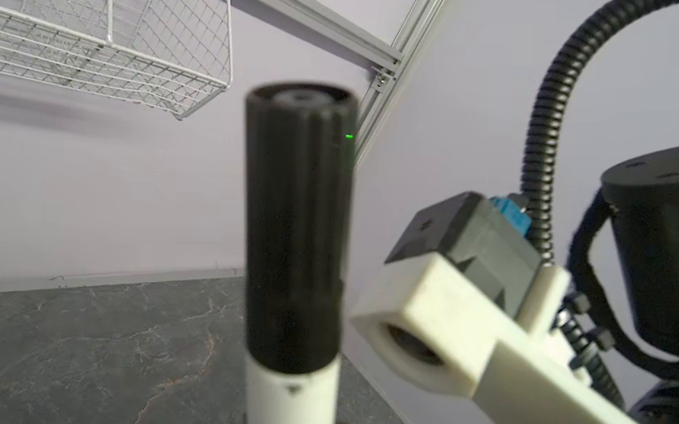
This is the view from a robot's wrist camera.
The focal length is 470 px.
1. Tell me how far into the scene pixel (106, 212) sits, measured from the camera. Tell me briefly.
Close to 0.545 meters.
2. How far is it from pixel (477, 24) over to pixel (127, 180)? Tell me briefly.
~0.553 meters
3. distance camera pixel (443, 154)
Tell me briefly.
Its depth is about 0.759 meters.
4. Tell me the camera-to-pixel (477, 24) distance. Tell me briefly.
Roughly 0.737 meters from the viewpoint.
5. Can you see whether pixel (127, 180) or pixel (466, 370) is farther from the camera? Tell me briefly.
Pixel (127, 180), I'd say.
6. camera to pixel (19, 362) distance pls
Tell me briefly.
The depth is 0.412 meters.
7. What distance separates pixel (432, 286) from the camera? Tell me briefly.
That's 0.125 meters.
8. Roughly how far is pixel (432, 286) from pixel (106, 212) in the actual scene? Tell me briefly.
approx 0.522 meters
